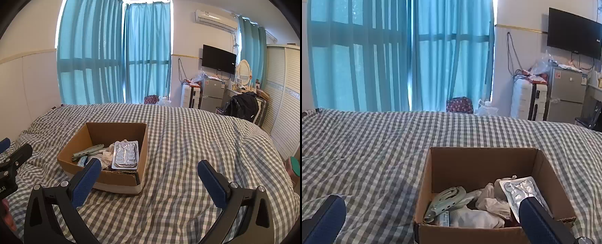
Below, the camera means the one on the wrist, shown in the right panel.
Input: Tell me which of the point at (x=559, y=145) and the point at (x=434, y=94) is more distant from the lens.
Output: The point at (x=434, y=94)
Input: Is the checked bed cover seen at (x=358, y=163) or is the pale green clip seen at (x=445, y=201) the farther one from the camera?
Output: The checked bed cover
Input: depth from camera for the point at (x=431, y=92)
Report lengths in centimetres.
Output: 240.0cm
Input: I'd like the distance from the camera to the point at (x=365, y=51). Report lengths in centimetres.
Output: 124.0cm
Input: How far away does the point at (x=465, y=167) sit from the point where this was shot in centimetres?
Output: 38.9cm
